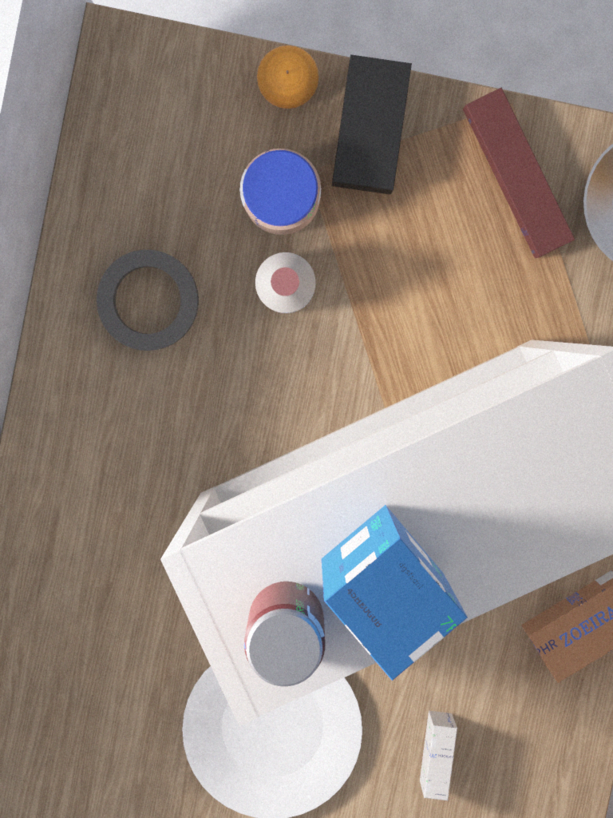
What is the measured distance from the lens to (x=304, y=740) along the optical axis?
1868 millimetres

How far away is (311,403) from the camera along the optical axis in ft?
6.07

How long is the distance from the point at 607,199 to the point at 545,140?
0.319 ft

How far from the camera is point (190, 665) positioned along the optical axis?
6.127 ft

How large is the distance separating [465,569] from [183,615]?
0.60 m

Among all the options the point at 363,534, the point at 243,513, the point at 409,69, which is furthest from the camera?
the point at 409,69

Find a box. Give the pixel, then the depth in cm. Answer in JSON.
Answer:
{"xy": [518, 172], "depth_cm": 179.9}

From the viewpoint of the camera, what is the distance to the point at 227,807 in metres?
1.88

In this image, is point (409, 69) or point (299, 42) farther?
point (299, 42)

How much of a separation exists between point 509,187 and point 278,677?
78.0 cm

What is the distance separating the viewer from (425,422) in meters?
1.58

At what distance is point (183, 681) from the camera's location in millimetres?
1868

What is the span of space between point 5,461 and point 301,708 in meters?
0.44

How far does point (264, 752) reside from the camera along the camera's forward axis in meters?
1.87

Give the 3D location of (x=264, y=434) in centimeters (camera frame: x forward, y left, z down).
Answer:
(185.3, 4.8, 2.9)

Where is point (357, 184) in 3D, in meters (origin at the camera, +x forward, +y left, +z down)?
(1.774, -0.055, -0.245)

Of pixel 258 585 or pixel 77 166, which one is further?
pixel 77 166

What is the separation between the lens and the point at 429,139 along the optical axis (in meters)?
1.83
